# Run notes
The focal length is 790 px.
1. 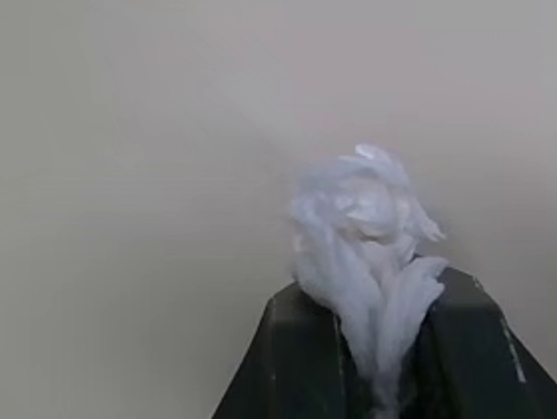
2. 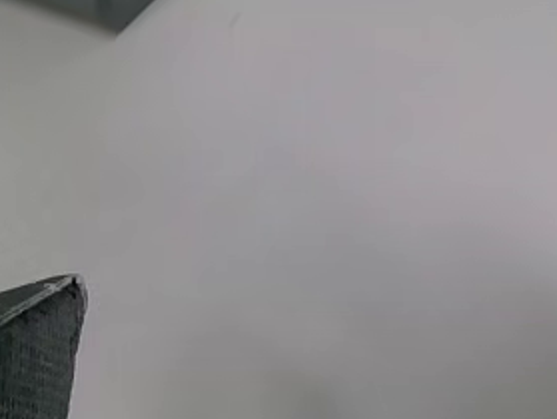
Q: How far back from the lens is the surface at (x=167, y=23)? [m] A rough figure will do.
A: Around 0.27 metres.
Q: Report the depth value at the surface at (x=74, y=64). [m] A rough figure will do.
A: Around 0.25 metres.
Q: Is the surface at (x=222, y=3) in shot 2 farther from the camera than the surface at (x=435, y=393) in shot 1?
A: Yes.
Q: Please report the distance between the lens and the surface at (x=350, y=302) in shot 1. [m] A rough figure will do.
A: Around 0.08 metres.
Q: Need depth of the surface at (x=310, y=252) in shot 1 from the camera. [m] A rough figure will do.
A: Around 0.08 metres.
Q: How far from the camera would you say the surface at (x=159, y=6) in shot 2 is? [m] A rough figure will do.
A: Around 0.27 metres.
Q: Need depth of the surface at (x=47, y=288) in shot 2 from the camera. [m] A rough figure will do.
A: Around 0.09 metres.
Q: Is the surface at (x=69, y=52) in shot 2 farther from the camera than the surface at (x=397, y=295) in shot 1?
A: Yes.
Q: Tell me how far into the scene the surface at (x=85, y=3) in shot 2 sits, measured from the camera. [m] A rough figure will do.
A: Around 0.26 metres.
